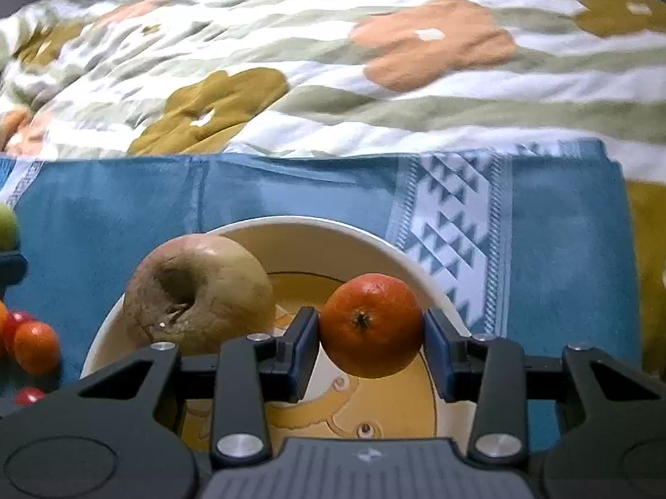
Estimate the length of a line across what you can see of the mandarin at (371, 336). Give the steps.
Actual span ~ 3.4 cm
Opposite edges: (367, 273), (375, 378)
Span in pixels = sqrt((375 - 367)**2 + (378 - 273)**2) = 105 px
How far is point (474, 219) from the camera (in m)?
0.254
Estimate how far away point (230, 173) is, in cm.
31.5
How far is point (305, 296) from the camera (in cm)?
23.3
